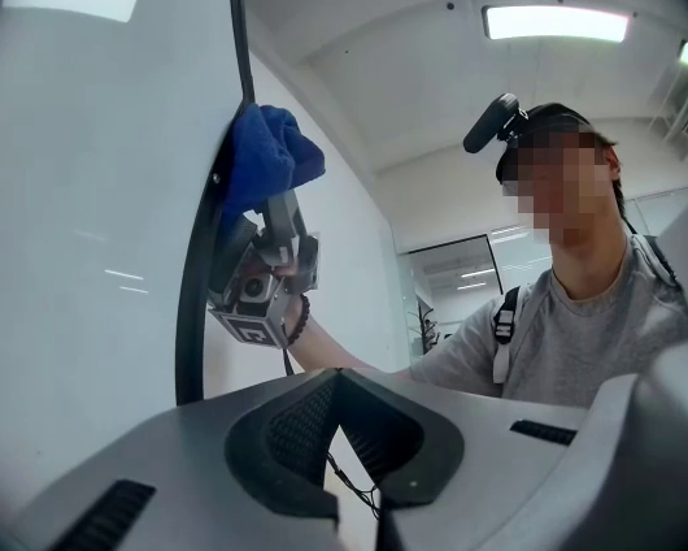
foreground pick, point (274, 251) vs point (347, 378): point (347, 378)
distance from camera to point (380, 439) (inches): 2.8
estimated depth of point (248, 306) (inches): 6.1
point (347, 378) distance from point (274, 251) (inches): 5.0
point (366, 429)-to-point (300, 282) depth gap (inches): 4.8
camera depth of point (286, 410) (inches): 2.6
